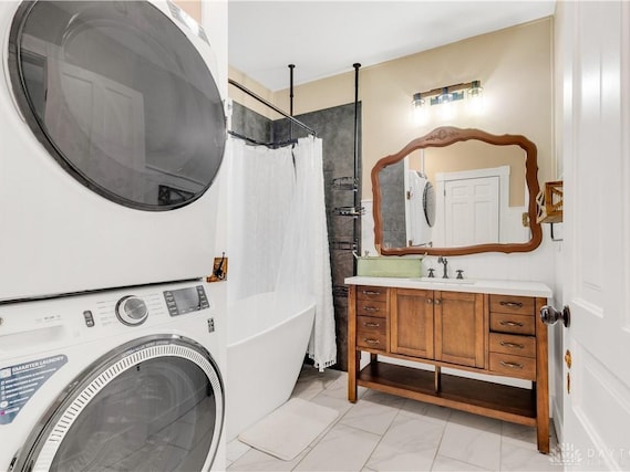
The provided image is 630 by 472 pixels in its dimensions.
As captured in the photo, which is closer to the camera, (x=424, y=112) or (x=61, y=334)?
(x=61, y=334)

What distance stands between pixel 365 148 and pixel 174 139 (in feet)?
7.32

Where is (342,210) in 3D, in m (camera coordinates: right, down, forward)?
(0.25, -0.23, 2.94)

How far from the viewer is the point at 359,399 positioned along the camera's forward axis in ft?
7.90

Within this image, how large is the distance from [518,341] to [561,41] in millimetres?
1720

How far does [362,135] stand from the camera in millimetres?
2932

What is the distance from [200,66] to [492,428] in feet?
8.05

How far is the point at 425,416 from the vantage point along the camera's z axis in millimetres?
2156

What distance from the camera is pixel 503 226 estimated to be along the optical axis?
2347mm

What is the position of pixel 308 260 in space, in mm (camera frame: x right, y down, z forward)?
(-53, 200, 2682)

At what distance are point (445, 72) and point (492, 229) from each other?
4.23ft

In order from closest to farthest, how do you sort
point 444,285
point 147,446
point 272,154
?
1. point 147,446
2. point 444,285
3. point 272,154

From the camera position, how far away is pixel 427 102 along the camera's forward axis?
2.62 m

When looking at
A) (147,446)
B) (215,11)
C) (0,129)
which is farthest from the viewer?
(215,11)

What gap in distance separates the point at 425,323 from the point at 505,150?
1.38 m

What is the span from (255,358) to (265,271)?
731 mm

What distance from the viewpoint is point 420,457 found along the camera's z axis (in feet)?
5.75

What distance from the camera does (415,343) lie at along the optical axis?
2.15 meters

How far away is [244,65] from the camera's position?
289 centimetres

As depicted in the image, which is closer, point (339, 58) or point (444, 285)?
point (444, 285)

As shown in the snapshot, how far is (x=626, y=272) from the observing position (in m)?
0.58

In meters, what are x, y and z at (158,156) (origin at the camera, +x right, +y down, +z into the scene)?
(-0.42, -0.21, 0.88)

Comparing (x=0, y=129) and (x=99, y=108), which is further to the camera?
(x=99, y=108)
